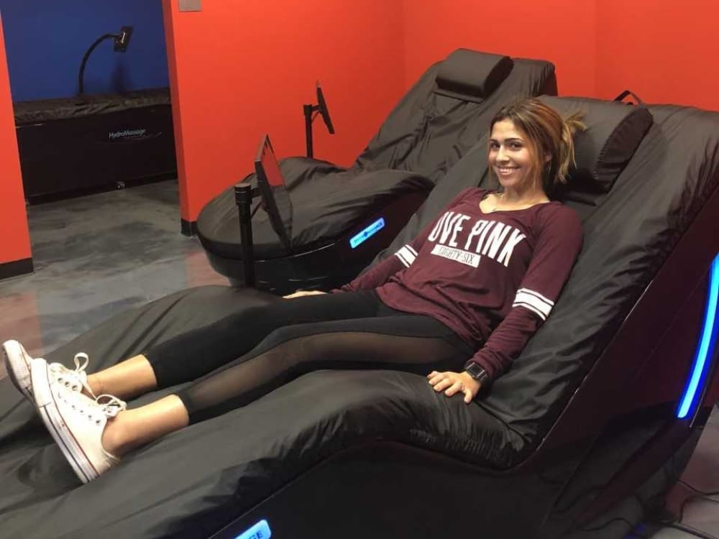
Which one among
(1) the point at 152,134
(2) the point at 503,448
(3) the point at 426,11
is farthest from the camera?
(1) the point at 152,134

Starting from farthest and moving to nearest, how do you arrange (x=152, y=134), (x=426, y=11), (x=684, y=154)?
(x=152, y=134)
(x=426, y=11)
(x=684, y=154)

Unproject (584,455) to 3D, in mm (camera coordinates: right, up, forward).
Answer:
(465, -384, 1782)

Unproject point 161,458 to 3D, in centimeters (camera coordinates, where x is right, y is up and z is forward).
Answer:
(-35, -33, 152)

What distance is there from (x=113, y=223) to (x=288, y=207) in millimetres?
2251

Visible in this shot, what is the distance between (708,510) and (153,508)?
4.43ft

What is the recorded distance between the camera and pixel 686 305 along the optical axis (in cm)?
185

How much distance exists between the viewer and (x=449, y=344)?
1.83 metres

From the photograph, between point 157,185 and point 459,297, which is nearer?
point 459,297

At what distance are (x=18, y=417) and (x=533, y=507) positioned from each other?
1099 millimetres

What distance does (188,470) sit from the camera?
4.82 feet

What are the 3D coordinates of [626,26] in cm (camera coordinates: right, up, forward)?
(97, 88, 313)

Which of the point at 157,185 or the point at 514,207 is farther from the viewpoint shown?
the point at 157,185

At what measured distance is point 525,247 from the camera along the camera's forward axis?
1.91 meters

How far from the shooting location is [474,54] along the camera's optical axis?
11.2 feet

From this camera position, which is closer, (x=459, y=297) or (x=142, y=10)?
(x=459, y=297)

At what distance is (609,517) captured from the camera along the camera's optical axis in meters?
1.92

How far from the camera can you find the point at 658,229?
6.04 ft

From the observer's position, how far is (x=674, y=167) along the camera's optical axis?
195cm

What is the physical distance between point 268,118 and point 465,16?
1070mm

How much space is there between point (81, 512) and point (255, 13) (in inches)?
121

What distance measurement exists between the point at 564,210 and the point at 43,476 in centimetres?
122

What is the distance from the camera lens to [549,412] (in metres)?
1.71
